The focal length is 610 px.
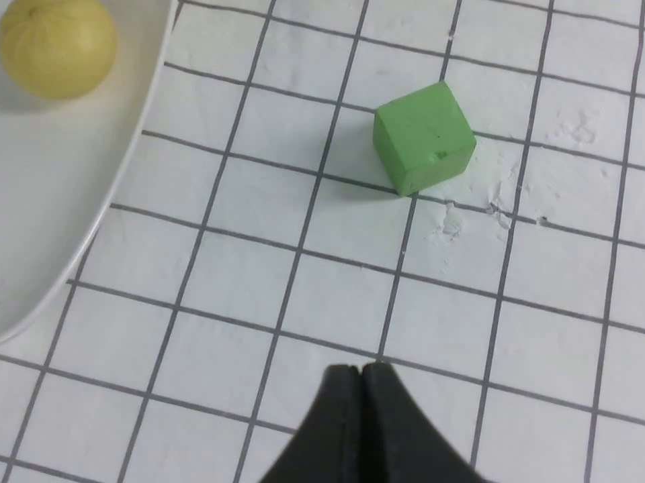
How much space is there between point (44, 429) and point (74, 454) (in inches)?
0.73

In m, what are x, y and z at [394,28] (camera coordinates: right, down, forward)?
(0.039, -0.116, 0.334)

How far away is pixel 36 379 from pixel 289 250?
13.1 centimetres

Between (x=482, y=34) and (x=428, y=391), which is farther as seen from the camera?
(x=482, y=34)

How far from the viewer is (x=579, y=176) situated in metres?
0.30

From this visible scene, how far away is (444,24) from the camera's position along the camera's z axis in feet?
1.09

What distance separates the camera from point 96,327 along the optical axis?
0.29 metres

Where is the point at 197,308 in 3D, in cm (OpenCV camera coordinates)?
(-6.0, 3.2, 29.1)

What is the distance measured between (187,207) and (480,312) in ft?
0.50

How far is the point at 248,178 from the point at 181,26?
9.9 cm

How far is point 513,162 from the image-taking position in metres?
0.31

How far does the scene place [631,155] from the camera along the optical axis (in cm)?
30.6

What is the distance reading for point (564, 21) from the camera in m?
0.33

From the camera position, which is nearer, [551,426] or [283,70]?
[551,426]

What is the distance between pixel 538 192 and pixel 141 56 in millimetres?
213

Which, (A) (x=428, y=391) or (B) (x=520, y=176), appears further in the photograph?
(B) (x=520, y=176)

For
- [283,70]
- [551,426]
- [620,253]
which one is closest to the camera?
[551,426]

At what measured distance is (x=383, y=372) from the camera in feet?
0.36

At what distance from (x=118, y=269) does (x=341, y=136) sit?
0.13 metres

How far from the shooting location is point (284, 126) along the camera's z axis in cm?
31.8

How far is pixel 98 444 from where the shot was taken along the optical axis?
27.5cm

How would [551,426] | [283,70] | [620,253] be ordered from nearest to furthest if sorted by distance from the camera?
1. [551,426]
2. [620,253]
3. [283,70]

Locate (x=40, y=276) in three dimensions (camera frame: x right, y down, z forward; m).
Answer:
(-0.132, 0.016, 0.289)
